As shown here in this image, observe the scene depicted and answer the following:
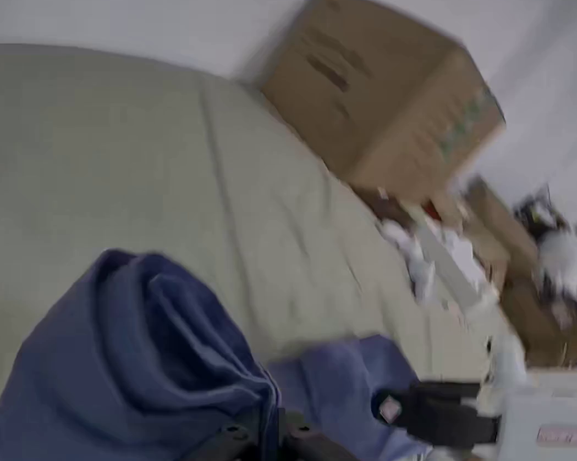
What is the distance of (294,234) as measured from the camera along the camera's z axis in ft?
1.653

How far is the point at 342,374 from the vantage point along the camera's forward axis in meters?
0.298

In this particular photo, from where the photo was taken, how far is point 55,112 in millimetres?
416

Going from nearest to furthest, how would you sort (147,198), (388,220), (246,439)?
1. (246,439)
2. (147,198)
3. (388,220)

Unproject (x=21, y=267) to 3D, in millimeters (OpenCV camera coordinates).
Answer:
(-252, 24, 224)

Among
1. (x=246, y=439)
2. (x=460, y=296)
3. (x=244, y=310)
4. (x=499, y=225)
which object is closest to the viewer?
(x=246, y=439)

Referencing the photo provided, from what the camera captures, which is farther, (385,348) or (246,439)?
(385,348)

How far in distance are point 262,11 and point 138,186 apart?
0.873 meters

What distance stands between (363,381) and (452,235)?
65.9 cm

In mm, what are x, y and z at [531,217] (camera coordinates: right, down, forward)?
(1777, -171, 1878)

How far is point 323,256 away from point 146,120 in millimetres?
411

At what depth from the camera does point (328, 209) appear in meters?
0.647

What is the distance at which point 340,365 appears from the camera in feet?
0.999

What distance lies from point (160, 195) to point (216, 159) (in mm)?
177

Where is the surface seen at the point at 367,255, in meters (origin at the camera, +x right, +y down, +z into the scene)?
(0.153, 0.045, 0.597)

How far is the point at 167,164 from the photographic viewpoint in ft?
1.523

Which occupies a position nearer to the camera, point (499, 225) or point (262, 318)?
point (262, 318)

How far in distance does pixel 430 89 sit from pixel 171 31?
0.759m

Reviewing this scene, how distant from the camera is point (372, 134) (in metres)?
0.772

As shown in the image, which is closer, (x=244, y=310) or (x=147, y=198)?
(x=244, y=310)

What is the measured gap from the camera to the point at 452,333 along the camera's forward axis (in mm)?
584

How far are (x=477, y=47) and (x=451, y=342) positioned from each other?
1757mm

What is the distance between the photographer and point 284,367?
0.293 metres
